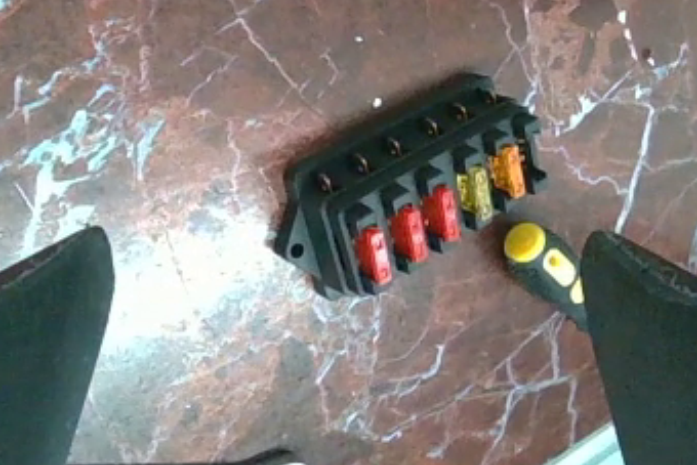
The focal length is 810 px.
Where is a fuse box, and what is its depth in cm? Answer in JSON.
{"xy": [431, 168], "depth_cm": 27.0}
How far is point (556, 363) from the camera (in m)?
0.381
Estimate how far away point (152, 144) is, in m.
0.242
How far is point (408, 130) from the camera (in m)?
0.287
